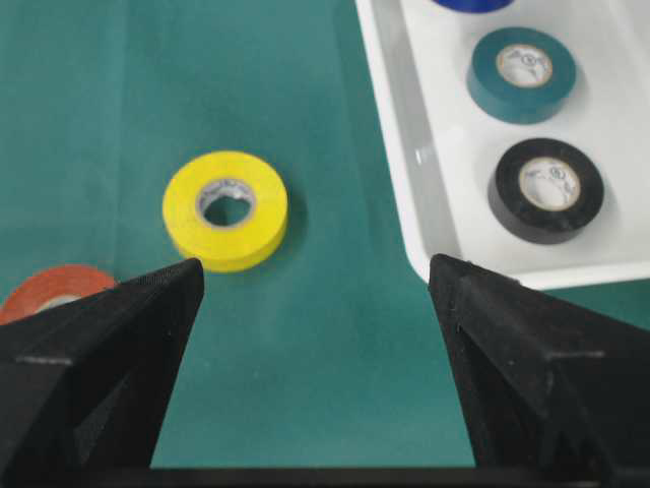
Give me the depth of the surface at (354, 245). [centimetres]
39.8
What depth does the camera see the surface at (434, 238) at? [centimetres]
40.0
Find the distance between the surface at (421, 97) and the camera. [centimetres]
44.7
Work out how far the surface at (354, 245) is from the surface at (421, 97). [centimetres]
12.2
